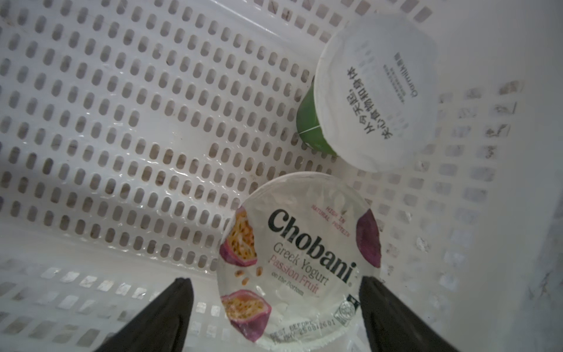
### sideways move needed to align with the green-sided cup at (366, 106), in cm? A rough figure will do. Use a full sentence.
Laterally, the green-sided cup at (366, 106) lies away from the gripper tips by 4 cm right.

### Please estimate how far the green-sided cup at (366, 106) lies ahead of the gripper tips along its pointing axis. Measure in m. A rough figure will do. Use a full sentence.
The green-sided cup at (366, 106) lies ahead of the gripper tips, along the gripper axis, by 0.04 m.

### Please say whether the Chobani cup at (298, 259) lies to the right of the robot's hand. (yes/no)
yes

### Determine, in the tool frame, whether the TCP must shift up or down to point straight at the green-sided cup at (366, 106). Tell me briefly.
You'd move up.

